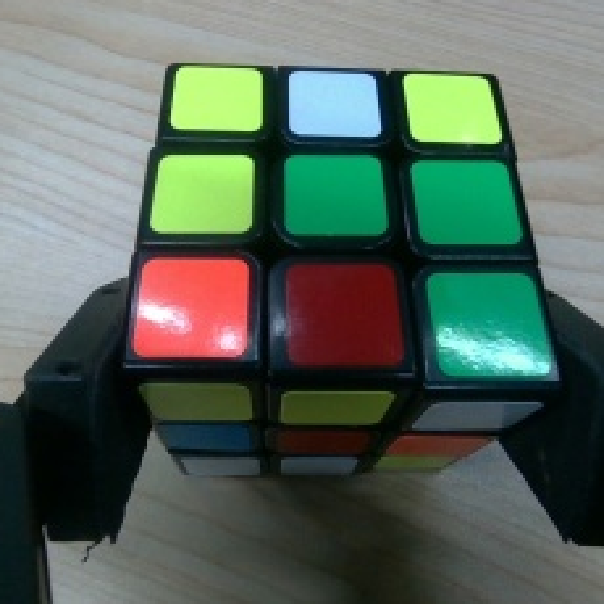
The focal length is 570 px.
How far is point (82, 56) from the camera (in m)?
0.179
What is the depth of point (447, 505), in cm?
11.5
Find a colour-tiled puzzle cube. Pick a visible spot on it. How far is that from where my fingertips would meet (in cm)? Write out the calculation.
Where the fingertips would meet: pixel (306, 324), depth ≈ 11.2 cm
Colour-tiled puzzle cube: pixel (337, 353), depth ≈ 6.4 cm
Forward = object depth - fingertip depth = 6.4 - 11.2 = -4.8 cm
Right of the fingertips ≈ 0.0 cm
Down from the fingertips ≈ 0.0 cm
Straight-line distance = sqrt(forward^2 + right^2 + down^2) = sqrt((-4.8)^2 + 0.0^2 + 0.0^2) = 4.8 cm
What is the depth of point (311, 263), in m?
0.068
